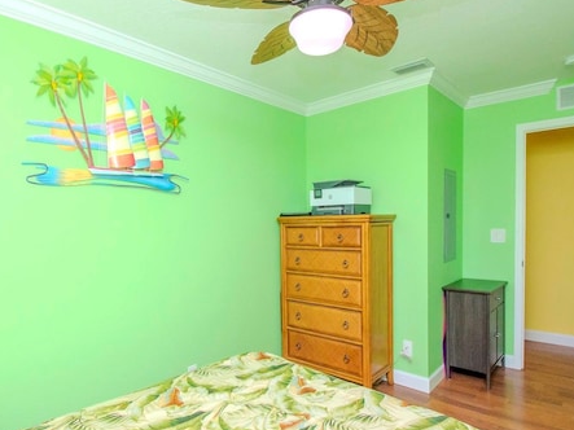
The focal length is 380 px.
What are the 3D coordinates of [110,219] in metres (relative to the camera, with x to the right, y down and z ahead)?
(-1.04, 0.03, 2.17)

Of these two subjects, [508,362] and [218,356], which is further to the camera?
[508,362]

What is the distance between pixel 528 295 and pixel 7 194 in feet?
16.3

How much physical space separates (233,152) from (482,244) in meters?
2.43

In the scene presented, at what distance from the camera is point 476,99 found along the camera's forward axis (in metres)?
3.63

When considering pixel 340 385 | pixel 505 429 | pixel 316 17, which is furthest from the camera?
pixel 505 429

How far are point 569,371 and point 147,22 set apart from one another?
14.0 ft

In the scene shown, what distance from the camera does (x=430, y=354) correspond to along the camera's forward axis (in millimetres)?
3042

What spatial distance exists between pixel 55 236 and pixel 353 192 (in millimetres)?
2065

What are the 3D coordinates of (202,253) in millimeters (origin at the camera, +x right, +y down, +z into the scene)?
(-609, 279, 2678)

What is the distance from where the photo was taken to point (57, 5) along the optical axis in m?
1.93

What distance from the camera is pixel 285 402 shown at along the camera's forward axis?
5.04ft

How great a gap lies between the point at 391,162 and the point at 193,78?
1662mm

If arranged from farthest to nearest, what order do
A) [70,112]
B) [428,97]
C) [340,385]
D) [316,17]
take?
[428,97] → [70,112] → [340,385] → [316,17]

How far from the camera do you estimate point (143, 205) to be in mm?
2334

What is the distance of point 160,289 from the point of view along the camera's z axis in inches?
94.3

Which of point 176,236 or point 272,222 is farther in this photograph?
point 272,222

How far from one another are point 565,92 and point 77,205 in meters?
3.71

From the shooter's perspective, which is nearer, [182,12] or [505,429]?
[182,12]

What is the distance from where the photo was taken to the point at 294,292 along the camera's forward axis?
3227 millimetres

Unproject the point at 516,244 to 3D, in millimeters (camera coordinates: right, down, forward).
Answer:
(1983, 267, 3451)

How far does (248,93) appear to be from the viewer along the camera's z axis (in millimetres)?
3070

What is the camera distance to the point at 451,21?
2260mm
